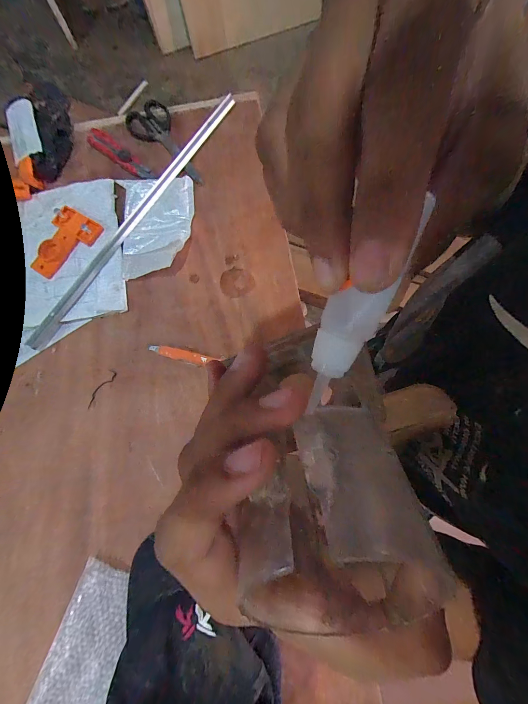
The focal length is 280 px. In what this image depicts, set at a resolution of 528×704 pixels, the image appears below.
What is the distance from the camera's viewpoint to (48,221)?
17.92 inches

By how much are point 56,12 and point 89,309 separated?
224.6 cm

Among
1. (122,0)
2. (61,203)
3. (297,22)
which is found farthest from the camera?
(297,22)

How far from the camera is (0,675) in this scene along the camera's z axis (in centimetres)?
34.6

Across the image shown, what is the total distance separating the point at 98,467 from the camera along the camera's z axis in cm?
39.6

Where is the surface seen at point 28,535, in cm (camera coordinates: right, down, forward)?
(-32.3, 25.2, 38.0)

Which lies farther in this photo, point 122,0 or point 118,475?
point 122,0

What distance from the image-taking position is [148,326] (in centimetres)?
43.2

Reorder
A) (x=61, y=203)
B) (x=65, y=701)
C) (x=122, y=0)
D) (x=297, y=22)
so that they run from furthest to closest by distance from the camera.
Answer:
(x=297, y=22)
(x=122, y=0)
(x=61, y=203)
(x=65, y=701)

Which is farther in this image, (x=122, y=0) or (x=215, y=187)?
(x=122, y=0)

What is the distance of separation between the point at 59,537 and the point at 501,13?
1.878ft

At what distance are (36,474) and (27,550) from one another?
0.095 metres

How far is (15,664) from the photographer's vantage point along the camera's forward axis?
0.346 meters

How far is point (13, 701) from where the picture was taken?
1.109ft

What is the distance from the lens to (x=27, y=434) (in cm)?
40.3

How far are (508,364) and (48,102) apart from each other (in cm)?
75.6

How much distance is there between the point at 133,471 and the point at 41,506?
13.6cm

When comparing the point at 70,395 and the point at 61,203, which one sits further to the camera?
the point at 61,203

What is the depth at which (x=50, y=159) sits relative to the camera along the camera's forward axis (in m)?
0.486

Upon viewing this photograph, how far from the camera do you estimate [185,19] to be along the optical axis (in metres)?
1.554

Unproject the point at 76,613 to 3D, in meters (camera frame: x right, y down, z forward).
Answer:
(-0.237, 0.330, 0.350)

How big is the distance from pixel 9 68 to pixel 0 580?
2576 mm

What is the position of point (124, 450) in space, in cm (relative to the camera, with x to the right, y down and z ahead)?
(-20.1, 14.1, 39.9)
